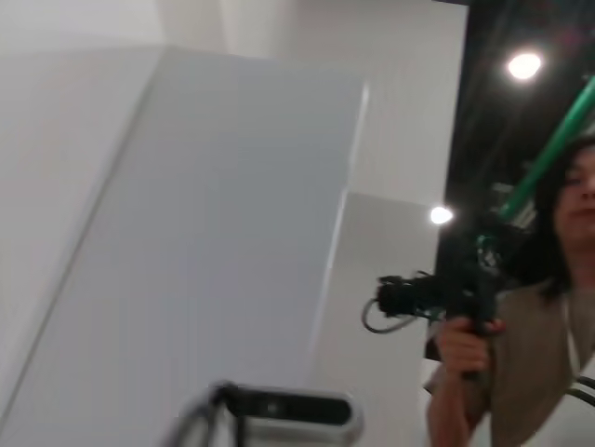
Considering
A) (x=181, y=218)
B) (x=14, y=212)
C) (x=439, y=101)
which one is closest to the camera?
(x=14, y=212)

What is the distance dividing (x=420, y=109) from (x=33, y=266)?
1805 mm

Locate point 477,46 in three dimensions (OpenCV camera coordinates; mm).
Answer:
(1103, -1067, 3387)

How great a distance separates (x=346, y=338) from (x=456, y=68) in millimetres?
1247

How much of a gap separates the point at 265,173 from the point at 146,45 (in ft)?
1.019

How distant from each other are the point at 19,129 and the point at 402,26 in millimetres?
2101

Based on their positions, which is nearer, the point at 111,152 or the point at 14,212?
the point at 14,212

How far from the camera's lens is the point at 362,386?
1.774m

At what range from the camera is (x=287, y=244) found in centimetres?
86.1

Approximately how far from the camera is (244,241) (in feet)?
2.844

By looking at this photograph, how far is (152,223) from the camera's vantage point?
0.889 meters

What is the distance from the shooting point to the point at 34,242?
75.8 cm

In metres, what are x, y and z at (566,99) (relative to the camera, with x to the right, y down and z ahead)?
(1.649, -0.761, 3.427)

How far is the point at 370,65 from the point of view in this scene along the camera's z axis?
2375 millimetres

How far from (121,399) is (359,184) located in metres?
1.480

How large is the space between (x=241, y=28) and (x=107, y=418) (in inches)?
47.29

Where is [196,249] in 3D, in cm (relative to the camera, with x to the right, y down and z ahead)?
(-14.4, 3.5, 86.5)

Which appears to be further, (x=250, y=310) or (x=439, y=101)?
(x=439, y=101)

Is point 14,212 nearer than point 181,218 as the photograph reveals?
Yes

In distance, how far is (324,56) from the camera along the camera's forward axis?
2.400m

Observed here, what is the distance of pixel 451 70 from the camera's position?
2.356m

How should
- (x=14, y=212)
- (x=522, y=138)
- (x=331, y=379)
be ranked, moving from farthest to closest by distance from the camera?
(x=522, y=138) → (x=331, y=379) → (x=14, y=212)

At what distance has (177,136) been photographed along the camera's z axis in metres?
0.963
